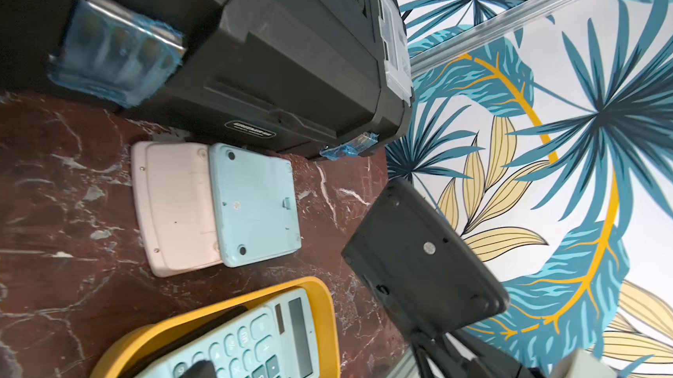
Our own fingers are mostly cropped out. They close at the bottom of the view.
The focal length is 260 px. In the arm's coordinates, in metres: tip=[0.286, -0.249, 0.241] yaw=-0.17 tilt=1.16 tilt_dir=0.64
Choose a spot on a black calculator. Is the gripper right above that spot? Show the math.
Black calculator: pixel (422, 262)
Going straight down, the gripper lands at: (141, 336)
Gap right in the picture ≈ 0.124 m
Gap up in the picture ≈ 0.048 m
Picture right, in the arm's axes = (cos(yaw), sin(yaw)) = (cos(-0.17), sin(-0.17)) = (0.986, -0.169)
Picture up, in the arm's axes = (-sin(yaw), cos(yaw)) = (0.169, 0.986)
Move = gap right × picture right + gap up × picture up = 0.124 × (0.986, -0.169) + 0.048 × (0.169, 0.986) = (0.130, 0.026) m
New position = tip + move = (0.286, -0.249) + (0.130, 0.026) = (0.416, -0.223) m
Length of the move = √(0.130² + 0.026²) = 0.133 m
Lined up (within 0.02 m)? 0.133 ≥ 0.02, so no
